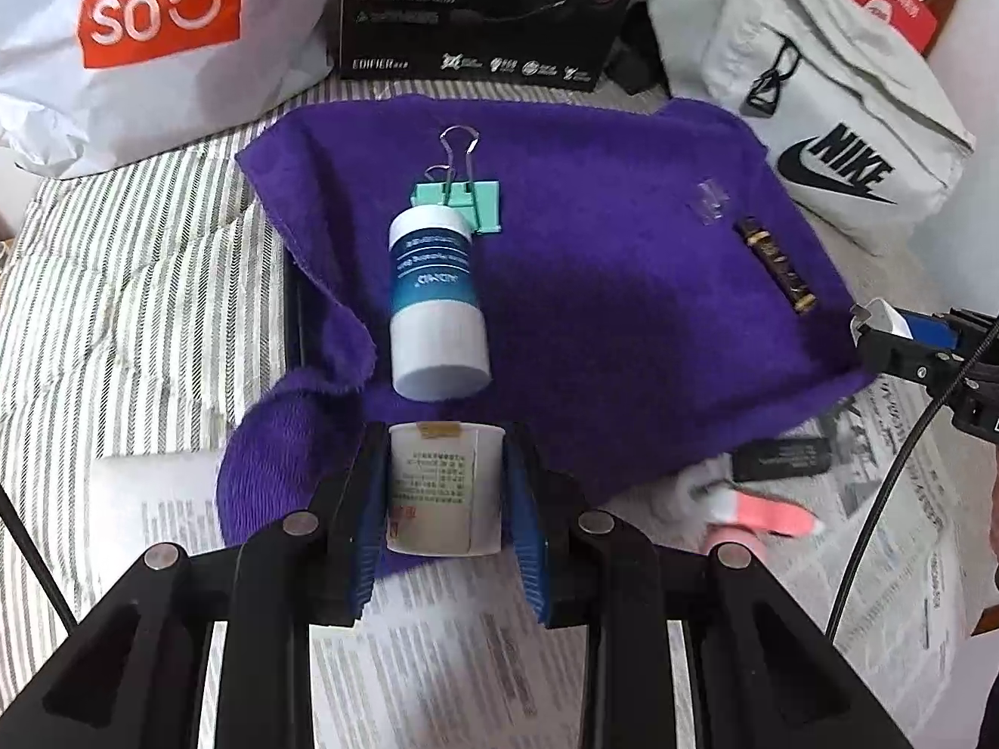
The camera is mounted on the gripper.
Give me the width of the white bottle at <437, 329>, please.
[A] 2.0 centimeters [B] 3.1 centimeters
B
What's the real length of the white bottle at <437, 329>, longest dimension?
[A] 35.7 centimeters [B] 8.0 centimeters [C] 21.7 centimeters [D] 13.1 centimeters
B
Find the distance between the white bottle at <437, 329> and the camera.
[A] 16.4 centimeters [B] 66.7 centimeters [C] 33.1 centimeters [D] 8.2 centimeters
A
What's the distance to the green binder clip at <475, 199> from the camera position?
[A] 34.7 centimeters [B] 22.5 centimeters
B
